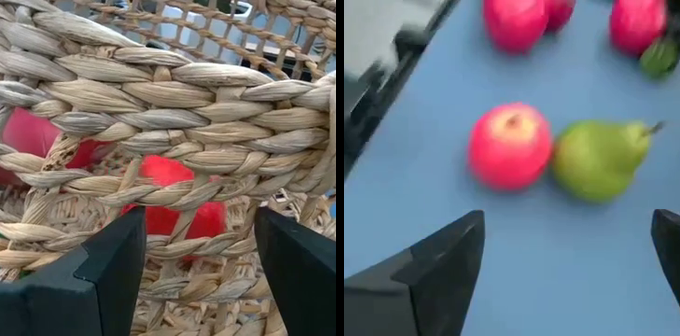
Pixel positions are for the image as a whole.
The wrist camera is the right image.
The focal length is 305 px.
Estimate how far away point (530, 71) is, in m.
0.385
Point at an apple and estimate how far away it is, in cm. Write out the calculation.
Location: (510, 145)
Endpoints: (509, 103), (509, 190)
Span in the image = 190 - 103 = 87 px
True span ~ 7.3 cm
Distance from the camera = focal length * true span / span in the image = 305 * 7.3 / 87 = 25.6 cm
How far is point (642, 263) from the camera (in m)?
0.276
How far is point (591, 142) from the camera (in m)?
0.247
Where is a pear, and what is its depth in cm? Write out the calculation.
Location: (601, 160)
Endpoints: (553, 153), (640, 164)
Span in the image = sqrt((640 - 553)**2 + (164 - 153)**2) = 88 px
True span ~ 7.2 cm
Distance from the camera = focal length * true span / span in the image = 305 * 7.2 / 88 = 25.0 cm
